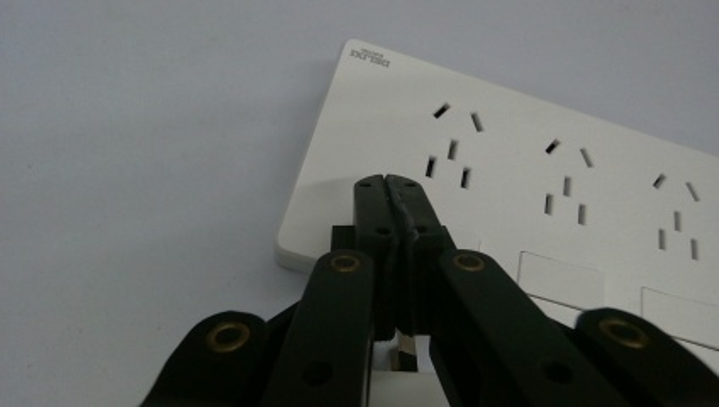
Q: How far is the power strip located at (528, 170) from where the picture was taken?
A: ~13.3 cm.
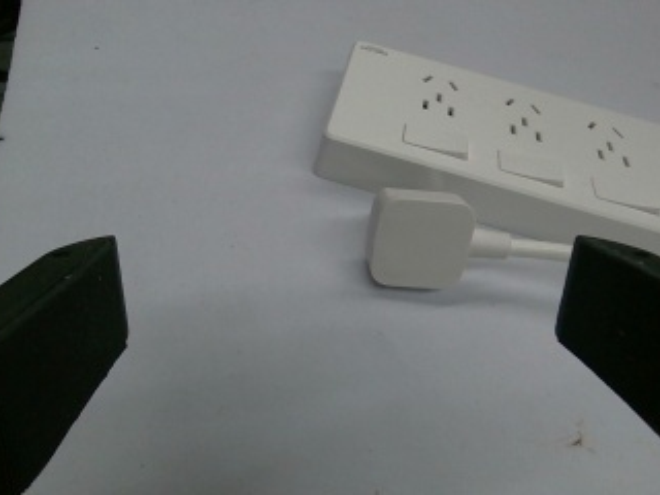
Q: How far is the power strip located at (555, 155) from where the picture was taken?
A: ~21.5 cm.
